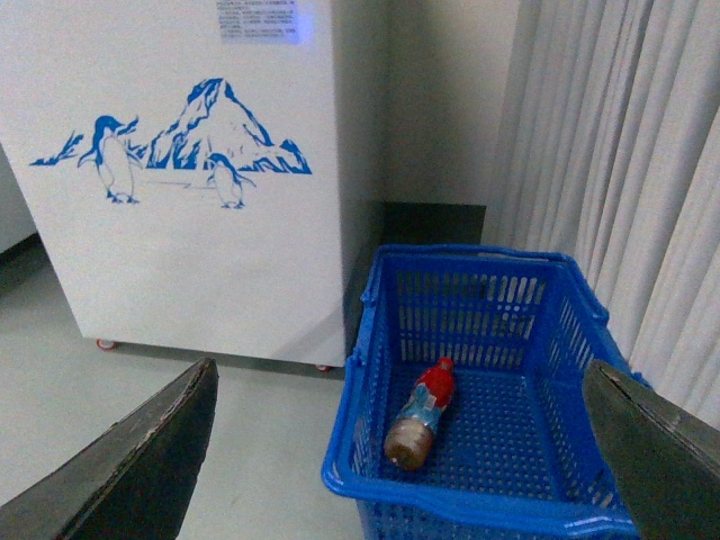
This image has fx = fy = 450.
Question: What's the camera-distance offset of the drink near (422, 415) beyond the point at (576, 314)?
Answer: approximately 4.9 inches

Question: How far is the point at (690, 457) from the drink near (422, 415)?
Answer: approximately 24.6 inches

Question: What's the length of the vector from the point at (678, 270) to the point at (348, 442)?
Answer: approximately 15.4 inches

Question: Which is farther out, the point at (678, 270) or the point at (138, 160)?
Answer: the point at (138, 160)

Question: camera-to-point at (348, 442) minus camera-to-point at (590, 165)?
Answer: approximately -11.0 inches

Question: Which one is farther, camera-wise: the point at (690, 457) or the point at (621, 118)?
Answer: the point at (621, 118)

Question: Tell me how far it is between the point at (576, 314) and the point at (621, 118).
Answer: approximately 10.5 inches

